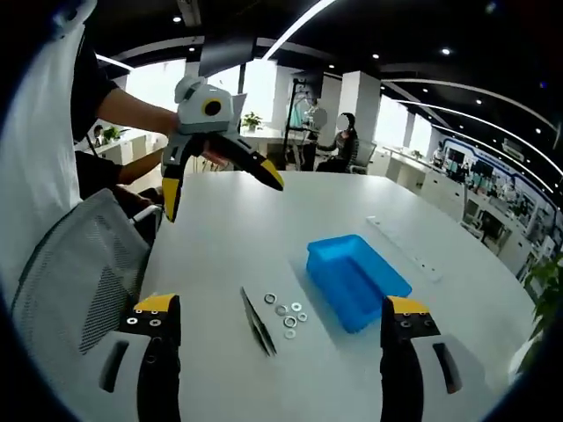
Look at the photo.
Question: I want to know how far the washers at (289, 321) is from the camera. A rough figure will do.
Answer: ~23 cm

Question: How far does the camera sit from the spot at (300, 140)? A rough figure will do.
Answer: ~217 cm

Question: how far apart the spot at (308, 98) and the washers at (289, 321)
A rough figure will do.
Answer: ~203 cm

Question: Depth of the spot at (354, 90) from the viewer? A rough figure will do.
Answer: ~327 cm

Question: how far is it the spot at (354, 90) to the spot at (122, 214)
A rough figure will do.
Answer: ~455 cm

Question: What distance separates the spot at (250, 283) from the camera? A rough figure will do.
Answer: ~29 cm

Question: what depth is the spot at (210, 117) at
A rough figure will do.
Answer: ~20 cm

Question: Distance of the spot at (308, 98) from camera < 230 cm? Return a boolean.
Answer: True

